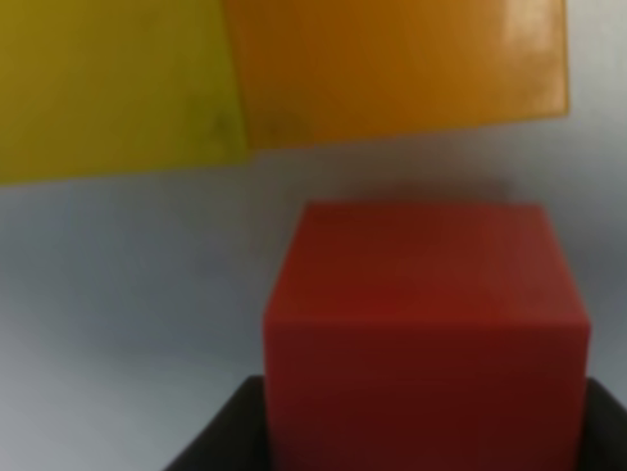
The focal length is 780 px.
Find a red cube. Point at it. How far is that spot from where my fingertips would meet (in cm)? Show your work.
Where the fingertips would meet: at (424, 405), depth ≈ 12.4 cm
Red cube: at (428, 326), depth ≈ 9.7 cm
Ahead = object depth - fingertip depth = 9.7 - 12.4 = -2.7 cm
Right of the fingertips ≈ 0.0 cm
Down from the fingertips ≈ -1.6 cm
Distance = √(ahead² + right² + down²) = √((-2.7)² + 0.0² + (-1.6)²) = 3.1 cm
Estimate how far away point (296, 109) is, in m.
0.107
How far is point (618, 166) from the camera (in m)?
0.144
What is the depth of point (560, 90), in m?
0.103
